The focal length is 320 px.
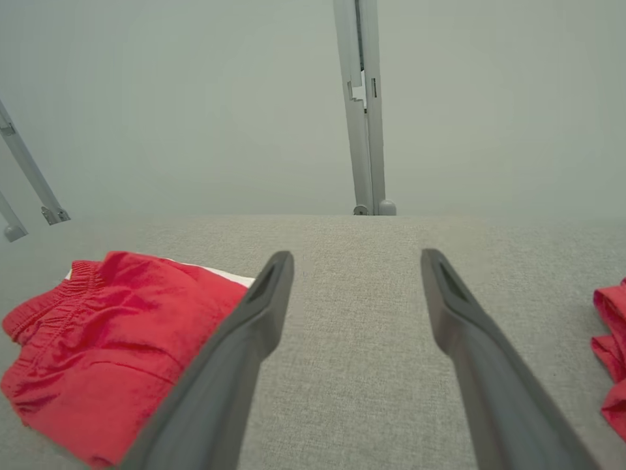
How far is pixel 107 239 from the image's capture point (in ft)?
1.605

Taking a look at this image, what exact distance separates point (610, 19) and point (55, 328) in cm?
78.6

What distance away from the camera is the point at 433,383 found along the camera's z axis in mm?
206

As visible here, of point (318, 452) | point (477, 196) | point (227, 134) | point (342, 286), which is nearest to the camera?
point (318, 452)

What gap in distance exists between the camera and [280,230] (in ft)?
1.399

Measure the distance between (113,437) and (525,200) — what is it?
28.51 inches

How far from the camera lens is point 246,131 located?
74.1 centimetres

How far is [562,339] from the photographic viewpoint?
214 mm

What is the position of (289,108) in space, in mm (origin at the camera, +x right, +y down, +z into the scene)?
(-48, -266, 680)

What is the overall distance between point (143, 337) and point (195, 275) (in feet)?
0.204

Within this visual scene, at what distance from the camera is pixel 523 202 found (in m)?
0.625

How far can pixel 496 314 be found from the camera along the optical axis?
0.797ft

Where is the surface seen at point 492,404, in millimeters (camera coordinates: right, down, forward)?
(34, 32, 57)

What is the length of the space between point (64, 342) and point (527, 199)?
29.07 inches

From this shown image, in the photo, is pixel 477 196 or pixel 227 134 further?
pixel 227 134

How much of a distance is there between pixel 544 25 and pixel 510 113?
0.468 ft

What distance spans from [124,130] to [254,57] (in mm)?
419

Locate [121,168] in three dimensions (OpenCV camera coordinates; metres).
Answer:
(-0.520, -0.182, 0.917)

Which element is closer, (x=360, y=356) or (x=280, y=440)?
(x=280, y=440)

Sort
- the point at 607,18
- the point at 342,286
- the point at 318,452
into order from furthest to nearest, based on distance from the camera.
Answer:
the point at 607,18
the point at 342,286
the point at 318,452

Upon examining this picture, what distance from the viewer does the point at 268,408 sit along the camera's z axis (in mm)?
216

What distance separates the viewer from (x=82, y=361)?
0.223 metres

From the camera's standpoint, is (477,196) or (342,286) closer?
(342,286)
